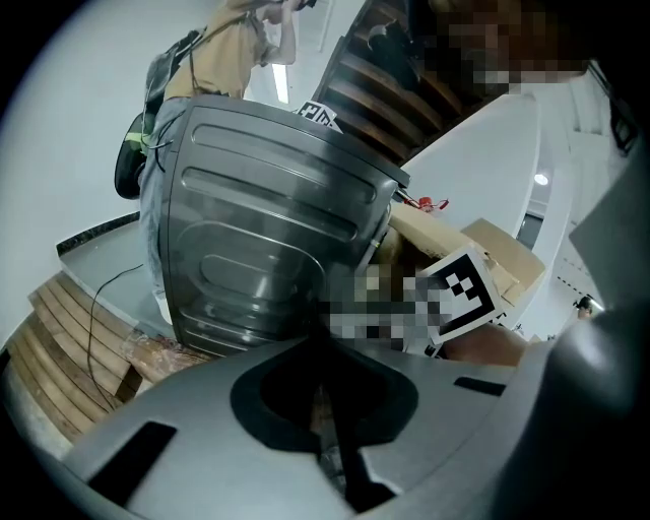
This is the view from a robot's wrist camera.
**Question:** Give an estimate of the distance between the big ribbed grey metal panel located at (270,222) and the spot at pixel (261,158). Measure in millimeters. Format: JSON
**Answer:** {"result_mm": 130}

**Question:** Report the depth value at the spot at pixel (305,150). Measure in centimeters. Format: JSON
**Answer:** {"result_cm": 25.7}

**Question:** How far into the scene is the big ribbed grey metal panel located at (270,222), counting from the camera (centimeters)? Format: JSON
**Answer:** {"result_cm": 30.9}

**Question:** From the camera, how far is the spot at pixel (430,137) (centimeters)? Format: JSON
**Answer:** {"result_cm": 123.5}

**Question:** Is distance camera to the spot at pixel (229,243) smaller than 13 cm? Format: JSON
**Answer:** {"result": false}

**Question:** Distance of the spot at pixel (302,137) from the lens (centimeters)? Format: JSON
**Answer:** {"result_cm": 24.5}

